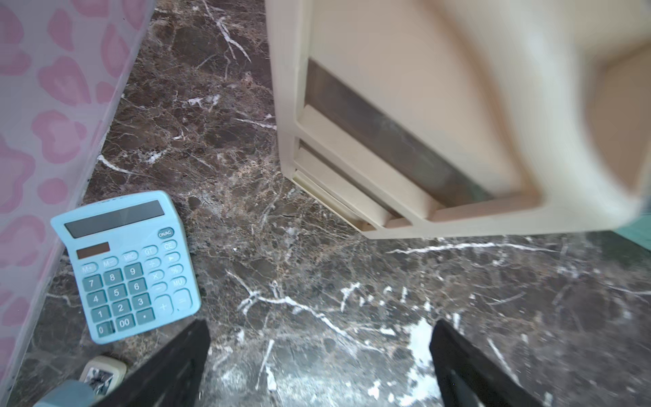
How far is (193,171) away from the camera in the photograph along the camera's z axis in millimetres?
310

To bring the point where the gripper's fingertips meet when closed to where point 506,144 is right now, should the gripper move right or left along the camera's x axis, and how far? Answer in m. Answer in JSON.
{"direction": "right", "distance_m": 0.067}

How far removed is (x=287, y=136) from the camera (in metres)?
0.19

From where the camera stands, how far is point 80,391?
0.22 m

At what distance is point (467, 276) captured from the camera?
33.6 cm

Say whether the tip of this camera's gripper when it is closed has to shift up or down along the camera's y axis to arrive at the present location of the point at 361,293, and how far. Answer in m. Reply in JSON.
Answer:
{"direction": "down", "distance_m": 0.066}

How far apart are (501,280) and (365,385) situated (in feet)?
0.81

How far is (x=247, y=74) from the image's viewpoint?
0.34 meters

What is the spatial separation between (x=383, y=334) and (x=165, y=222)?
12.14 inches

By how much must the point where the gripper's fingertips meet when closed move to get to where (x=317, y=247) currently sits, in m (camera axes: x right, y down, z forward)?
(-0.001, 0.007, 0.220)

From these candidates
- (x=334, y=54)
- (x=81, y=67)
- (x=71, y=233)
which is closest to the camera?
(x=334, y=54)

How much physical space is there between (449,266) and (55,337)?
0.50 meters

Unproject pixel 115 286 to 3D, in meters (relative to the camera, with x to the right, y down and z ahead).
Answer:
(-0.230, 0.089, 0.258)

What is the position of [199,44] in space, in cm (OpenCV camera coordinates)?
(-17.6, -22.0, 33.8)

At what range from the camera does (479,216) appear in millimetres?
122

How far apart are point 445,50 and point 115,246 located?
34.3 centimetres

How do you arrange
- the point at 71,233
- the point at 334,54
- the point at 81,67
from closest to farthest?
the point at 334,54, the point at 71,233, the point at 81,67

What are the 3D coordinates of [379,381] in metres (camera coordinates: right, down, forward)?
(0.081, 0.220, 0.300)

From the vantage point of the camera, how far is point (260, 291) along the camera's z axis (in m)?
0.30

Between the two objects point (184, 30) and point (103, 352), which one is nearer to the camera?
point (103, 352)

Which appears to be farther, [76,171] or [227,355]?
[76,171]

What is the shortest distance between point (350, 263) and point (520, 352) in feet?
0.91

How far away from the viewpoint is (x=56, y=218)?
9.54 inches

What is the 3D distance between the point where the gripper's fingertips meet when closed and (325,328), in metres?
0.23

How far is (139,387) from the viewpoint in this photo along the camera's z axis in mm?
61

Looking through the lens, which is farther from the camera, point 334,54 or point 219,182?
point 219,182

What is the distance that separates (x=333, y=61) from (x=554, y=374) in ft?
1.66
